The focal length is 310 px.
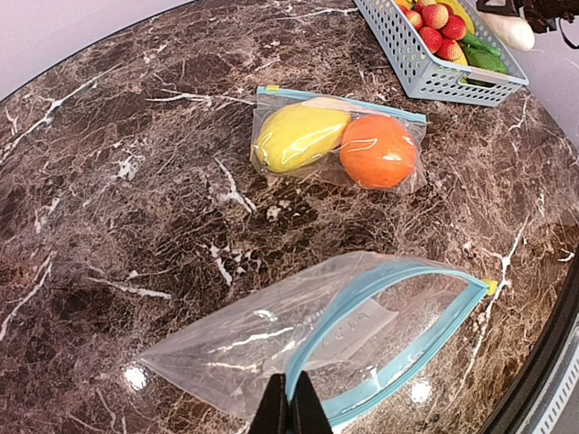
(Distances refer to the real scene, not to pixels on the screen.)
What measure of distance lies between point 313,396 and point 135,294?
229mm

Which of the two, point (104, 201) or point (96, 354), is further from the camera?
point (104, 201)

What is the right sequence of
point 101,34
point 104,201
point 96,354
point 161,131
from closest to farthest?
point 96,354 < point 104,201 < point 161,131 < point 101,34

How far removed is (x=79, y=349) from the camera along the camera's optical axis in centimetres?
22.3

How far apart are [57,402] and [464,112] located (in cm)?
61.7

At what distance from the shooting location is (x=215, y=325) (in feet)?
0.75

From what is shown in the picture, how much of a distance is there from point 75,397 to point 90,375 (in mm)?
29

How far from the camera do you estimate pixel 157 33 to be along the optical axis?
374 mm

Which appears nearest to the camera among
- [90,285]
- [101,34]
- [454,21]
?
[90,285]

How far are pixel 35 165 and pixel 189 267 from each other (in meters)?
0.23

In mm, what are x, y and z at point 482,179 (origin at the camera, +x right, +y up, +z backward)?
(258, 51, -365)

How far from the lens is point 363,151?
0.889 ft

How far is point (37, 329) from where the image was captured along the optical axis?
0.22 metres

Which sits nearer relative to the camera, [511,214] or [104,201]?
[104,201]

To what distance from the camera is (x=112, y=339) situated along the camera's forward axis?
23.3 centimetres

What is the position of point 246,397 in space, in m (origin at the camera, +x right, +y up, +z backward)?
(-0.033, -0.141, -0.216)

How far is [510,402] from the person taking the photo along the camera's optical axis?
0.26 metres

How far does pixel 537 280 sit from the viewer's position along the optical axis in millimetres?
323

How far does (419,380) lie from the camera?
26.0cm

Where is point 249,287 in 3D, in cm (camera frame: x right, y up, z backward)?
(-3.5, -6.2, -27.1)

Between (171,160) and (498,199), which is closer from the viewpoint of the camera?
(171,160)

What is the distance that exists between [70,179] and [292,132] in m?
0.24

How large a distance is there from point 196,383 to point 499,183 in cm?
43.4
